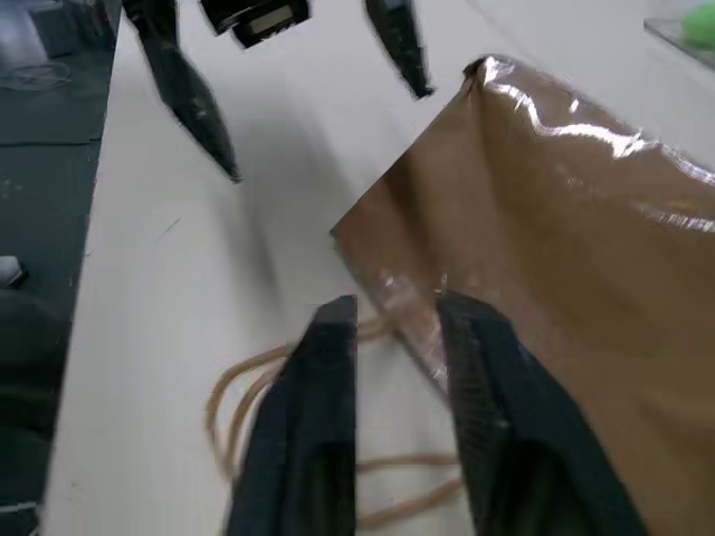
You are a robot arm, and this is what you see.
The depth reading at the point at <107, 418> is 16.8cm.
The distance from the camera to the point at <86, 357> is 18.5cm.
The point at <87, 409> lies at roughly 17.0cm from the camera.
